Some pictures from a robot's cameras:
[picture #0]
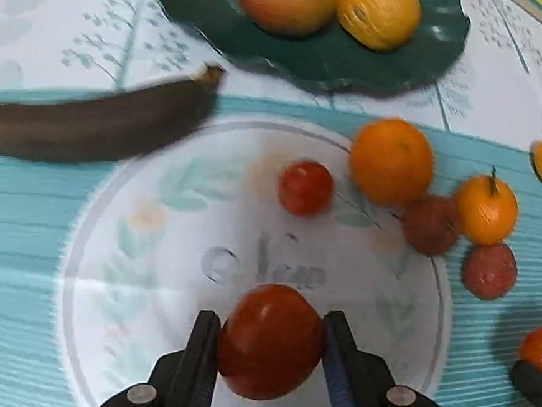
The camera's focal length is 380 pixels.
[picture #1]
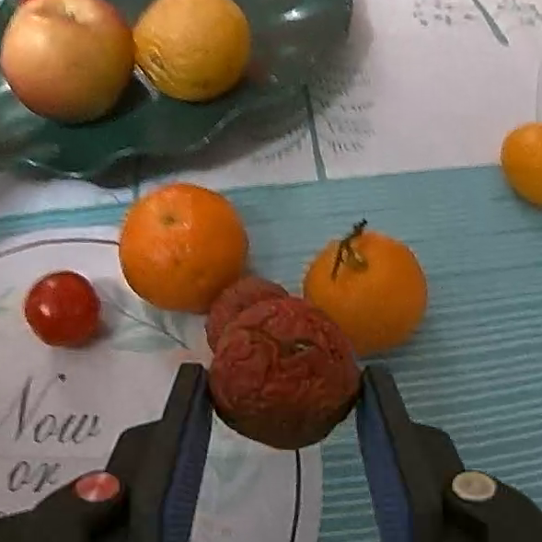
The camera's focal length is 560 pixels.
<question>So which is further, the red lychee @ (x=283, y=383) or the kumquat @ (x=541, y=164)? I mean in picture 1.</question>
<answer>The kumquat is more distant.</answer>
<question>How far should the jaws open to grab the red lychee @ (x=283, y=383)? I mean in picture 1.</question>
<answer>Something like 2.9 centimetres.</answer>
